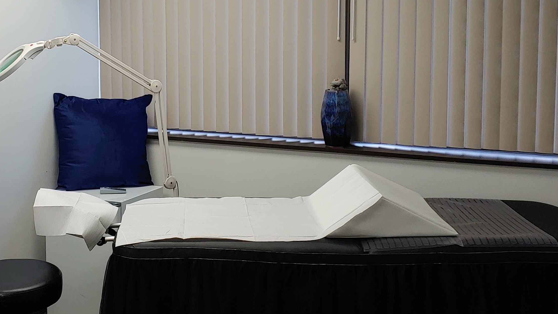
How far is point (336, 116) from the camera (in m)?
3.708
